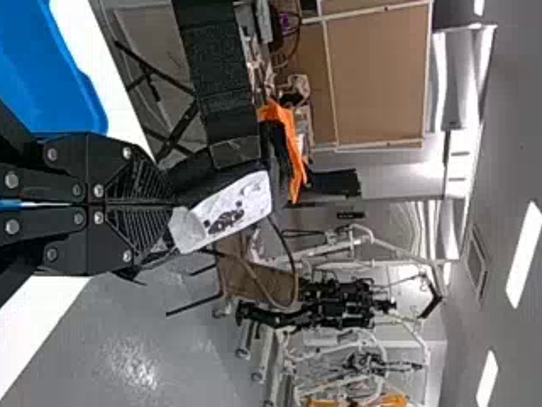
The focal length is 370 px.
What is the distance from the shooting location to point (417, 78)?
11.082 feet

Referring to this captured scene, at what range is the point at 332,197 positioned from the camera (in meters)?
5.36

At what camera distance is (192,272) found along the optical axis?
8.410ft

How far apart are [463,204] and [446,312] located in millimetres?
2310

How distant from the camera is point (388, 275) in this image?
16.981ft

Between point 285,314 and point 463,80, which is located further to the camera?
point 463,80

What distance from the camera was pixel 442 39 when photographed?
3.73 meters

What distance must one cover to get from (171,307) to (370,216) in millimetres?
3533

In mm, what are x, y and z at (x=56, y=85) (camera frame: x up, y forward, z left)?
(142, 451, 258)

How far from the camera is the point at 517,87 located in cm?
351.9

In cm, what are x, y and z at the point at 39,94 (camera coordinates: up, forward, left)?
(13.5, 46.0, 28.4)

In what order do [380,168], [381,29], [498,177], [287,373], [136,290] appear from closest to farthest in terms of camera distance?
[136,290], [381,29], [498,177], [287,373], [380,168]

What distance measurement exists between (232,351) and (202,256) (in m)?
1.01

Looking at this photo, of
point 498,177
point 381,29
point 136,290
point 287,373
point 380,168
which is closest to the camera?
point 136,290

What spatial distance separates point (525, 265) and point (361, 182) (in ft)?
8.10

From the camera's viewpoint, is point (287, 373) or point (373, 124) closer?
point (373, 124)

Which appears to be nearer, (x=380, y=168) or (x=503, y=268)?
(x=503, y=268)

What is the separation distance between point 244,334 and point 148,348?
1503mm

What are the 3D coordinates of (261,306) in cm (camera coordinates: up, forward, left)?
(-101.3, 364.0, 8.9)

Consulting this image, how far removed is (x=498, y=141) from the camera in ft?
13.28

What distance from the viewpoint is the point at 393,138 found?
374.4 centimetres

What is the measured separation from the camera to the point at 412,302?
16.176 feet

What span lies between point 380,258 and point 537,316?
194.3cm
